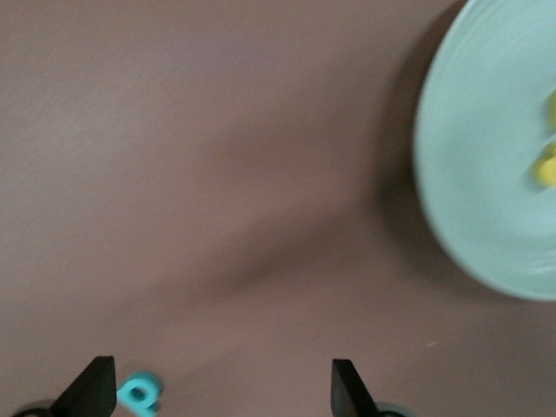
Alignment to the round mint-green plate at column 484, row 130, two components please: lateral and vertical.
right: 14cm / up: 11cm

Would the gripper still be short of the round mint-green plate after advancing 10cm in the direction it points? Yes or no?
no

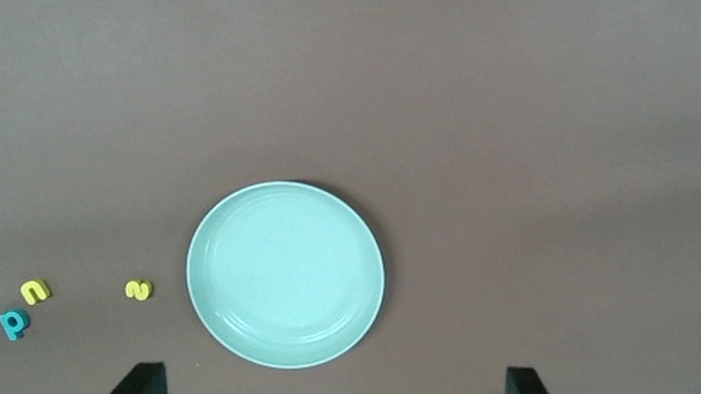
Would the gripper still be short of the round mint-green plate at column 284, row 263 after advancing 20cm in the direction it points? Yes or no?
yes

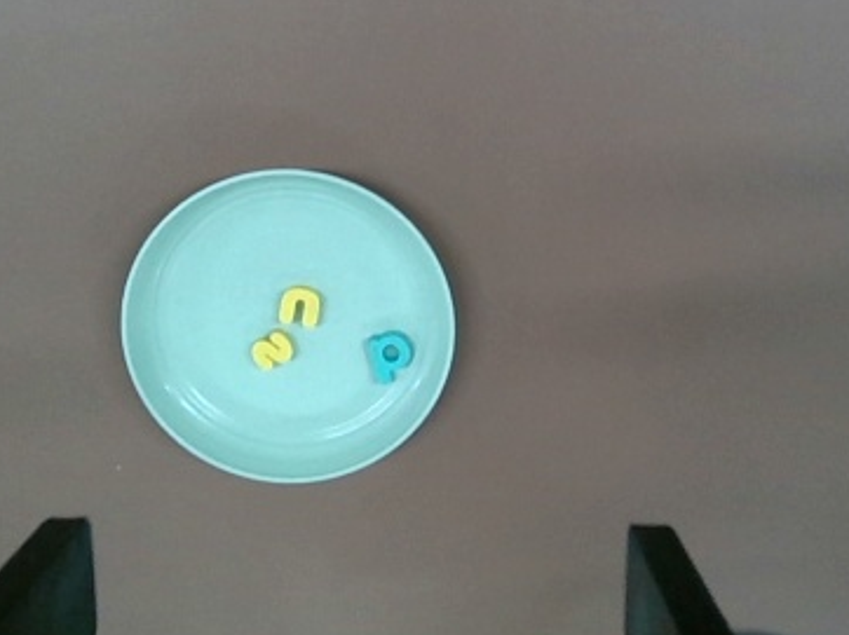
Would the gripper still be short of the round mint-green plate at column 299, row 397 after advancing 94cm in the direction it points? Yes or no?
no

